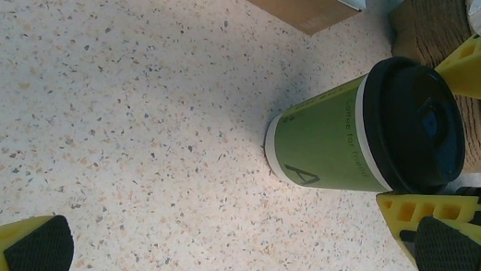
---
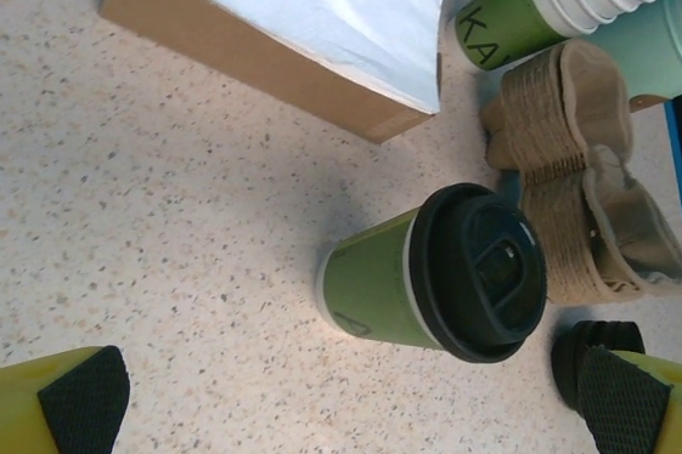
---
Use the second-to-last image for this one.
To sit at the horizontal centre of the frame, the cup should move left.
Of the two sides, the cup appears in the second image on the right.
